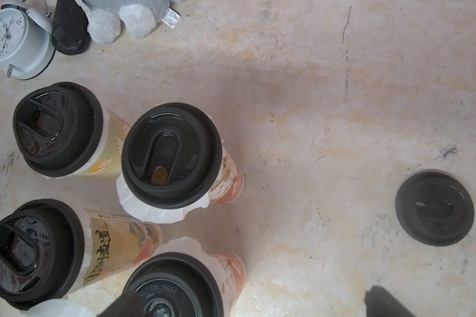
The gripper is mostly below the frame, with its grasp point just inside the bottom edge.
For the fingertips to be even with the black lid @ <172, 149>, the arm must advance 14 centimeters.
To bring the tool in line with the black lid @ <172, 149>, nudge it left.
